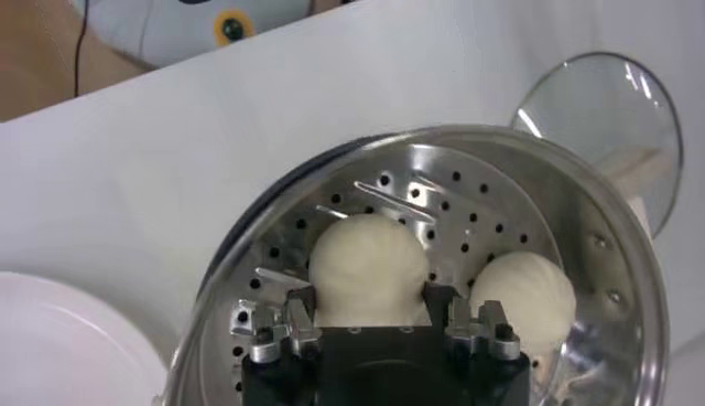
Q1. Going by depth from the camera, is the spot at pixel (602, 237) the nearer one relative to the spot at pixel (679, 279)? Yes or no?
A1. yes

Q2. Is the spot at pixel (132, 365) further back in the scene than the spot at pixel (571, 29)? Yes or no?
A2. no

Q3. What depth does the camera see the spot at pixel (224, 184) at (mm)?
A3. 360

Q4. Does the spot at pixel (435, 275) appear closer to the camera than the spot at pixel (110, 111) in this picture? Yes or no?
A4. yes

Q5. Give the 3D distance separating the spot at pixel (224, 184) and the spot at pixel (110, 111). I need it in mm.
A5. 118

Q6. How far do you reckon the spot at pixel (679, 279) is from the spot at pixel (435, 275) (mm)?
A6. 495

Q7. Estimate the real-world distance between the spot at pixel (602, 237) and the spot at pixel (132, 365). I need it in mm.
A7. 411

